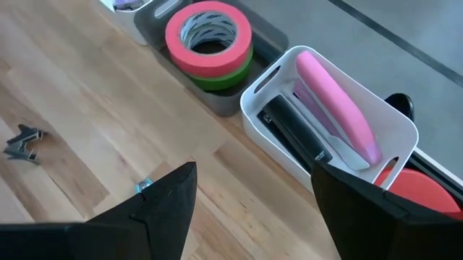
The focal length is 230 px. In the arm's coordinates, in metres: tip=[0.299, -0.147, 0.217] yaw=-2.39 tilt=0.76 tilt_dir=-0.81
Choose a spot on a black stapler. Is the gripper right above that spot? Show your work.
Black stapler: at (293, 130)
Spot straight below the gripper: (245, 208)
Offset right in the picture ≈ 0.067 m
Offset up in the picture ≈ 0.099 m
Picture right, in the arm's axes = (cos(yaw), sin(yaw)) = (cos(-2.39), sin(-2.39)) = (-0.731, -0.683)
Picture up, in the arm's axes = (-sin(yaw), cos(yaw)) = (0.683, -0.731)
Move = offset right × picture right + offset up × picture up = 0.067 × (-0.731, -0.683) + 0.099 × (0.683, -0.731) = (0.019, -0.118) m
Goal = tip + move = (0.299, -0.147) + (0.019, -0.118) = (0.318, -0.265) m
Distance to move = √(0.019² + (-0.118)²) = 0.120 m
Lined up (within 0.02 m)? 0.120 ≥ 0.02, so no
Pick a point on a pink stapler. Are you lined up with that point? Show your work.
Pink stapler: at (336, 101)
Spot straight below the gripper: (245, 208)
Offset right in the picture ≈ 0.117 m
Offset up in the picture ≈ 0.126 m
Picture right, in the arm's axes = (cos(yaw), sin(yaw)) = (cos(-2.39), sin(-2.39)) = (-0.731, -0.683)
Picture up, in the arm's axes = (-sin(yaw), cos(yaw)) = (0.683, -0.731)
Move = offset right × picture right + offset up × picture up = 0.117 × (-0.731, -0.683) + 0.126 × (0.683, -0.731) = (0.001, -0.172) m
Goal = tip + move = (0.299, -0.147) + (0.001, -0.172) = (0.300, -0.319) m
Distance to move = √(0.001² + (-0.172)²) = 0.172 m
Lined up (within 0.02 m)? 0.172 ≥ 0.02, so no
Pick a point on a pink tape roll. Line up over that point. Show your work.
Pink tape roll: at (208, 29)
Spot straight below the gripper: (245, 208)
Offset right in the picture ≈ -0.055 m
Offset up in the picture ≈ 0.262 m
Picture right, in the arm's axes = (cos(yaw), sin(yaw)) = (cos(-2.39), sin(-2.39)) = (-0.731, -0.683)
Picture up, in the arm's axes = (-sin(yaw), cos(yaw)) = (0.683, -0.731)
Move = offset right × picture right + offset up × picture up = -0.055 × (-0.731, -0.683) + 0.262 × (0.683, -0.731) = (0.219, -0.154) m
Goal = tip + move = (0.299, -0.147) + (0.219, -0.154) = (0.518, -0.301) m
Distance to move = √(0.219² + (-0.154)²) = 0.268 m
Already lined up (within 0.02 m)? 0.268 ≥ 0.02, so no
